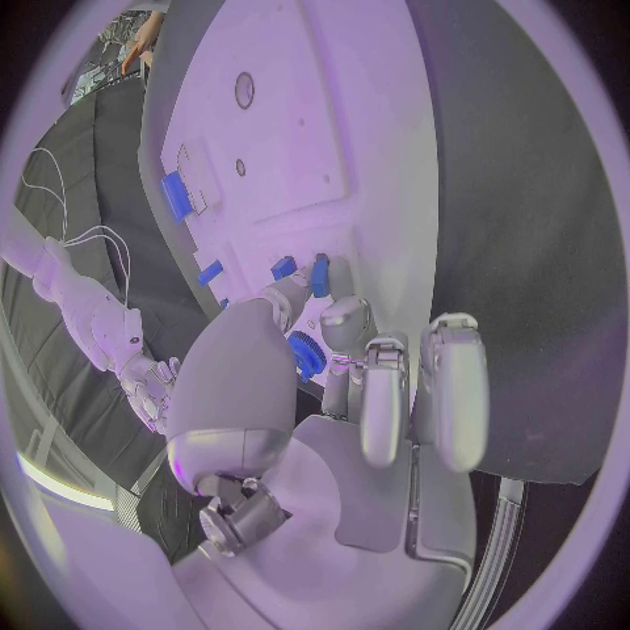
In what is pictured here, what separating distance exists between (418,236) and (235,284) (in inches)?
9.25

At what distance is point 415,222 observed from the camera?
8.4 centimetres

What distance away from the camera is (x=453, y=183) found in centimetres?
6.5

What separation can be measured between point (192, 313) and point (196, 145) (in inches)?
46.99

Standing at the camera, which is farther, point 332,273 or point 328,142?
point 332,273

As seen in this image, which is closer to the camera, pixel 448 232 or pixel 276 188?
pixel 448 232

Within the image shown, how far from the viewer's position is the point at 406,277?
0.104m

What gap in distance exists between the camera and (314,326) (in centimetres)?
17.9

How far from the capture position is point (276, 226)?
145 millimetres

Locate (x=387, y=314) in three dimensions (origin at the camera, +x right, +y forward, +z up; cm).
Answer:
(5.3, 12.9, 0.3)

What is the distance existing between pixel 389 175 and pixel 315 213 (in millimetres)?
55

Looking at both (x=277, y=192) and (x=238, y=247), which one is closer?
(x=277, y=192)

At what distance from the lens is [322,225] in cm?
11.9

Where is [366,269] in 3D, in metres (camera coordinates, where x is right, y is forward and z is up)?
(0.034, 0.119, 0.028)

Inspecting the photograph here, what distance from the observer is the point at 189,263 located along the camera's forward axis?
424 mm

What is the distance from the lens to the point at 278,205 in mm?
121

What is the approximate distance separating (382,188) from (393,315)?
2.89 inches

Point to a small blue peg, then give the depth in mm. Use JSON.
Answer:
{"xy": [319, 274], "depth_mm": 118}
